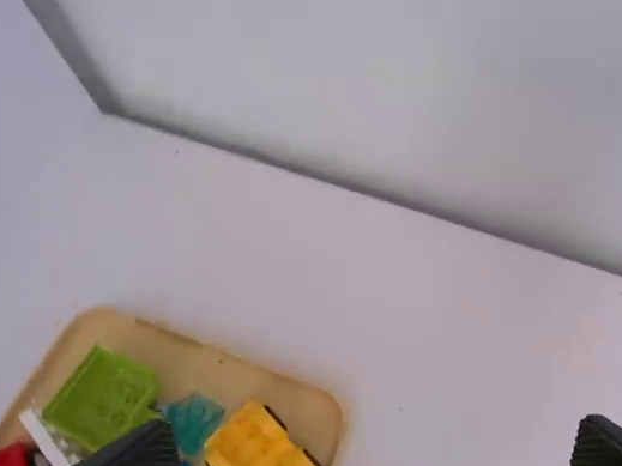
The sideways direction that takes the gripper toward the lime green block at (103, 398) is left.
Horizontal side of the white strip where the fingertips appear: right
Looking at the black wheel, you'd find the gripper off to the right in this shot.
